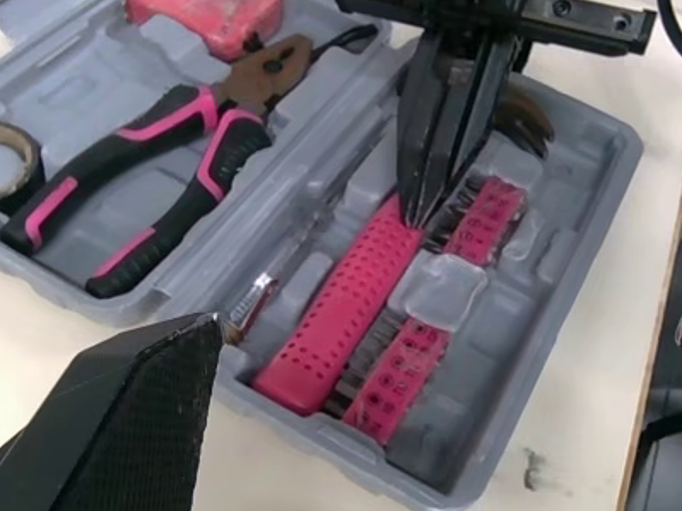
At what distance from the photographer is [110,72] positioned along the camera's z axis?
301 mm

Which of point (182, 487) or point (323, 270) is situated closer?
point (182, 487)

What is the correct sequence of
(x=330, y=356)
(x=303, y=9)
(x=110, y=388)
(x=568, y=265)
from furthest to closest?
(x=303, y=9)
(x=568, y=265)
(x=330, y=356)
(x=110, y=388)

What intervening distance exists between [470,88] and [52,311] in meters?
0.17

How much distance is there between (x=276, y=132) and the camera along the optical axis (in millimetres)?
290

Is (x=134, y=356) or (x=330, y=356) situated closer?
(x=134, y=356)

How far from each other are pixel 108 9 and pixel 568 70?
22.6 centimetres

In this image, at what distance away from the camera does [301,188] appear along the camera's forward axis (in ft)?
0.88

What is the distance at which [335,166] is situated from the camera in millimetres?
276

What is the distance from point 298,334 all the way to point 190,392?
0.462 ft

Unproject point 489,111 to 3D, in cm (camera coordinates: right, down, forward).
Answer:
(5.4, -5.2, 24.5)

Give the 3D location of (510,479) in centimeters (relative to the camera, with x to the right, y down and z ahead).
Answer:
(5.8, 7.7, 22.5)

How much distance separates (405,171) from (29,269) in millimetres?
134

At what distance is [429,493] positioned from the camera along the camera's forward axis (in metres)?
0.20

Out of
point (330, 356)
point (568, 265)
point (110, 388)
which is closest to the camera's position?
point (110, 388)

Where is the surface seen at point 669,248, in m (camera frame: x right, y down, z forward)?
(0.146, -0.003, 0.290)

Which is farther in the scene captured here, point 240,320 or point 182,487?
point 240,320

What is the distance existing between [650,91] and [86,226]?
283 mm

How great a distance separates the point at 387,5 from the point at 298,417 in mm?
154

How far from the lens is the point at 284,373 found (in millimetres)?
221

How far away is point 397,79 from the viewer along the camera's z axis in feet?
1.01

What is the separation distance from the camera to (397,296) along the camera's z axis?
0.24 metres

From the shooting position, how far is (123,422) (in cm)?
7.0
